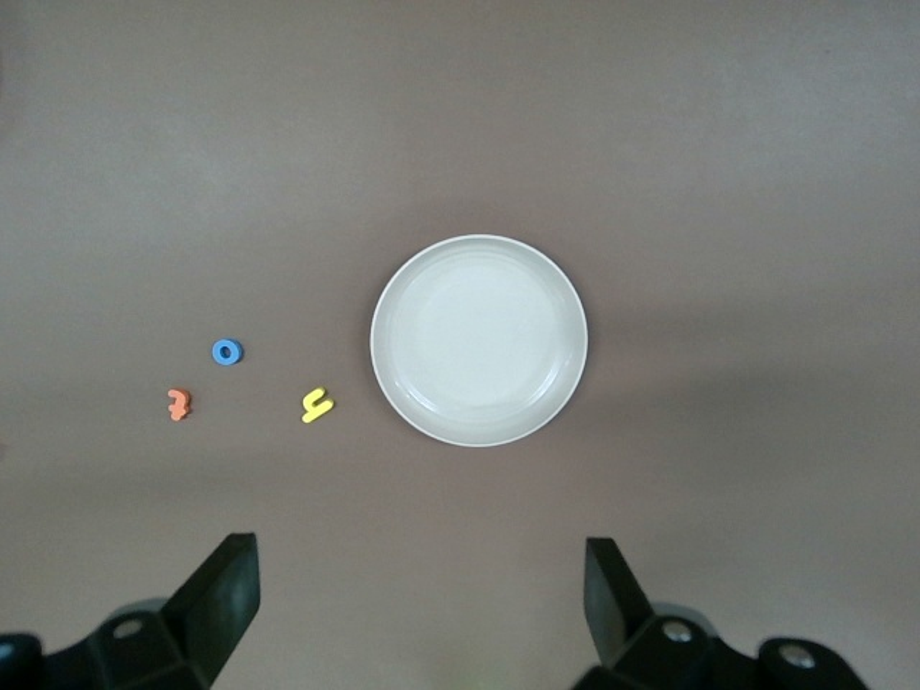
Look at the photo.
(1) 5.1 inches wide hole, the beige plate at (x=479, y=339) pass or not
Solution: No.
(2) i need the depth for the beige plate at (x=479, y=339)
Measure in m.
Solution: I'd estimate 0.529 metres.
